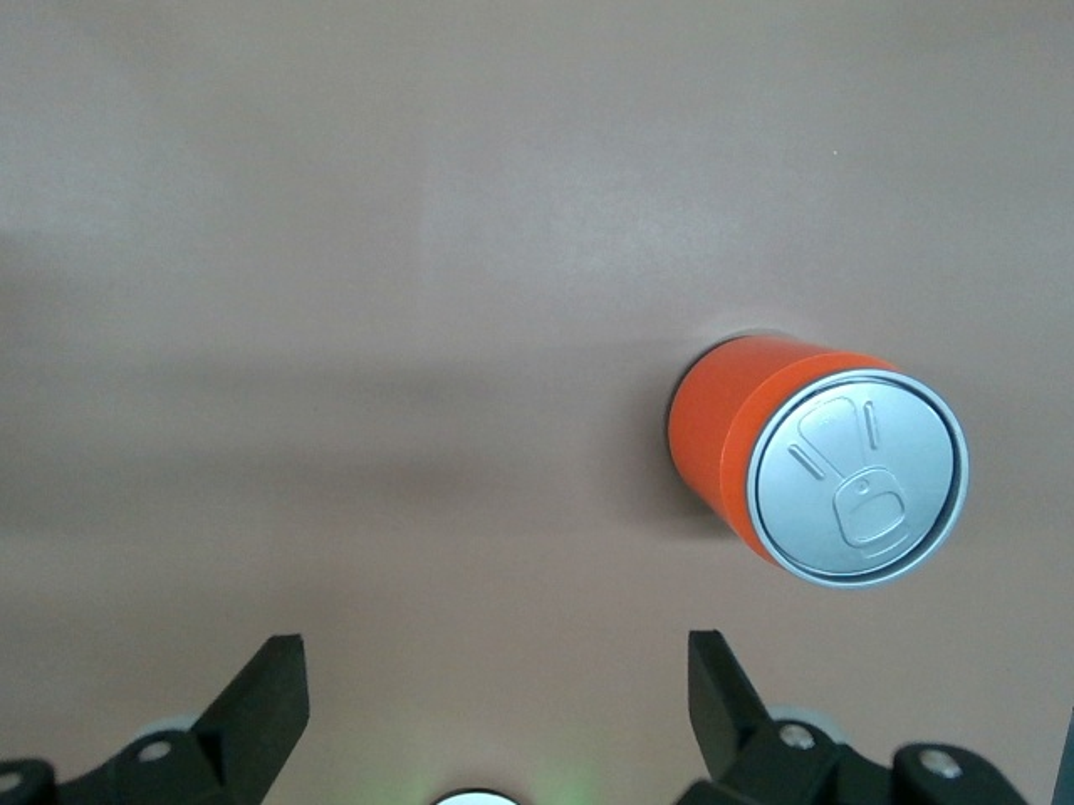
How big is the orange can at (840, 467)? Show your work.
Actual size ≈ 25.3 cm
Opposite edges: (679, 383), (953, 526)
Apparent size = √((953 - 679)² + (526 - 383)²) = 309 px
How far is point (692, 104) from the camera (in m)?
0.604
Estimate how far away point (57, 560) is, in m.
0.662
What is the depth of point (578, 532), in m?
0.678
